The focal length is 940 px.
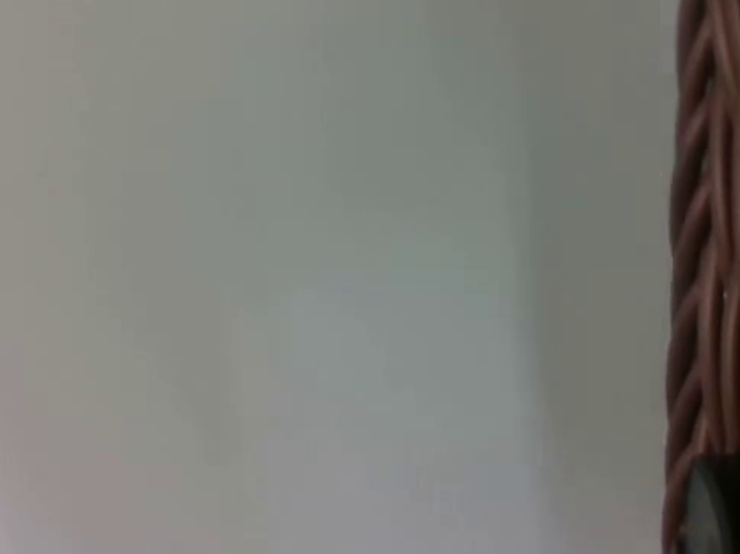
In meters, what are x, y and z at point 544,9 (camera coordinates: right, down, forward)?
(0.052, -0.080, 0.279)

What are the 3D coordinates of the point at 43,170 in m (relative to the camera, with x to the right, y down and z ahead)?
(-0.078, -0.025, 0.230)

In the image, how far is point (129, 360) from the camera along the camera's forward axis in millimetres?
242

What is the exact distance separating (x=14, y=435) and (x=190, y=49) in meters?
0.10

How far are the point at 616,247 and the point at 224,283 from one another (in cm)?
12.8

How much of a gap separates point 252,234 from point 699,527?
0.16m

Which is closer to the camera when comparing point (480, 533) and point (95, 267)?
point (95, 267)

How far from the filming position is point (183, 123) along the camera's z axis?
9.49 inches

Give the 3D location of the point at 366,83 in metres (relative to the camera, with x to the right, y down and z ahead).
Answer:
(-0.001, -0.053, 0.259)

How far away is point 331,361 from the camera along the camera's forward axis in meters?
0.26

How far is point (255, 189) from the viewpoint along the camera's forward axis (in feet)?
0.82

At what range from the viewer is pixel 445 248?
0.27 m

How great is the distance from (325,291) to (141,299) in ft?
0.16

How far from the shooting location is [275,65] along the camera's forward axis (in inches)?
9.77

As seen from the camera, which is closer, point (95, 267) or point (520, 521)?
point (95, 267)

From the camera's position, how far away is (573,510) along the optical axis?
302 mm

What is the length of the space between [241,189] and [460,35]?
7.8cm

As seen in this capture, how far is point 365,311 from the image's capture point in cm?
26.6

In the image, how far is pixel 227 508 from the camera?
25.6cm

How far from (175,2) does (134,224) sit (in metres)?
0.06

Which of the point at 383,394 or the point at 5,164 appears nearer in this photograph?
the point at 5,164
